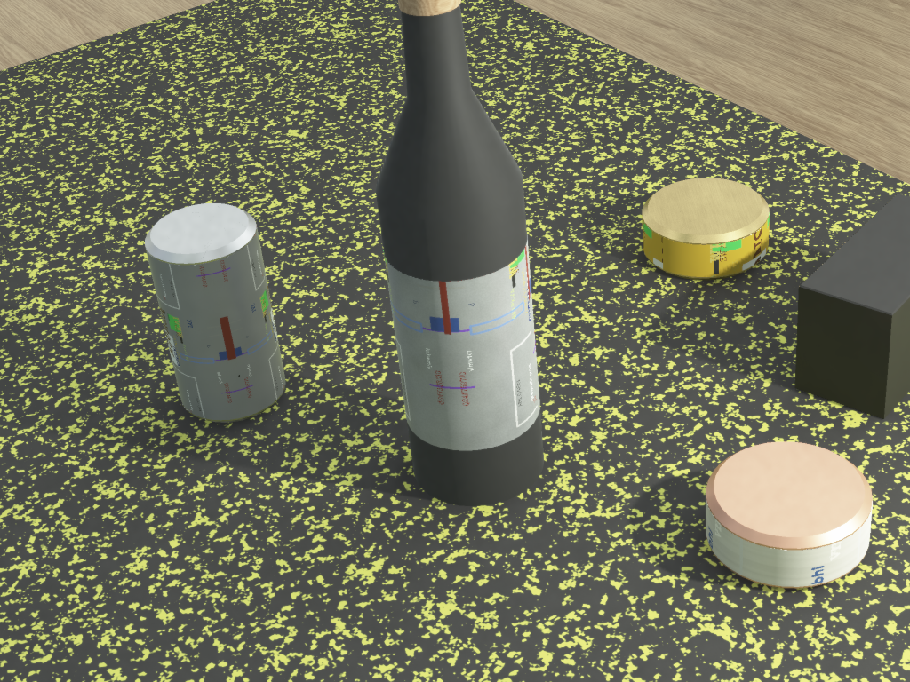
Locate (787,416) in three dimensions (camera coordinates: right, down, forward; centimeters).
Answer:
(19.5, 4.4, 93.0)

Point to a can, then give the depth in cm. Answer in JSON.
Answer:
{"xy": [216, 311], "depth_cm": 92.4}

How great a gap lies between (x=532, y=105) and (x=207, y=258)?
18.26 inches

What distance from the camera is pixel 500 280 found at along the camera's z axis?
32.00 inches

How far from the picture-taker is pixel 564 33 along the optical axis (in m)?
1.407

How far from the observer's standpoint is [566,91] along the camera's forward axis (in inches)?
51.57

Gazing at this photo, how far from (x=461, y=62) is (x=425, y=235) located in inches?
3.45

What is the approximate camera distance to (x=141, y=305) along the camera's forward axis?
1096 mm

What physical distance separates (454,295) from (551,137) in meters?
0.465

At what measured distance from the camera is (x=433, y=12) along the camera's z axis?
0.747m

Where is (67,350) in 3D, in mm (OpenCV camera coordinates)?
(-259, 6, 1058)

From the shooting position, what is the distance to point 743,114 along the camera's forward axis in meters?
1.248

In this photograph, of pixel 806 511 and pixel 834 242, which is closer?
pixel 806 511

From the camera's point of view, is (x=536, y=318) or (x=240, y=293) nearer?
(x=240, y=293)

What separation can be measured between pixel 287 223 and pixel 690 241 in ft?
1.014

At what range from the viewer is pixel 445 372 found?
838mm

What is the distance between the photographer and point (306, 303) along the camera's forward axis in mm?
1079

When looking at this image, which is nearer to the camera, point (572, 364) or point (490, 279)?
point (490, 279)
